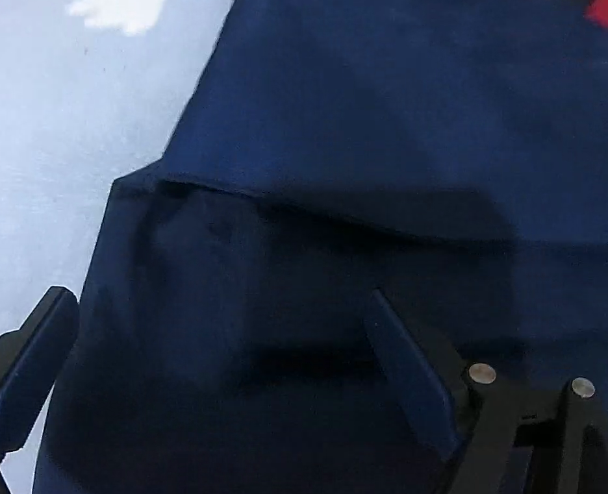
Could you work out the distance between the spot at pixel <23, 67> and the spot at pixel <141, 417>?
A. 46.8 centimeters
B. 12.6 centimeters
C. 19.5 centimeters
D. 30.2 centimeters
=> C
Estimate the camera's range to the spot at pixel <328, 227>.
A. 13.7 centimeters
B. 7.3 centimeters
=> A
So how far away from us is the spot at pixel <23, 67> in this picture?
A. 16.5 centimeters
B. 9.9 centimeters
=> A
Does the spot at pixel <11, 419> appear deeper in the image than the spot at pixel <141, 417>?
A. No
B. Yes
=> A
Which is farther away in this picture, the spot at pixel <508, 88> or the spot at pixel <484, 413>?
A. the spot at pixel <484, 413>
B. the spot at pixel <508, 88>
=> B
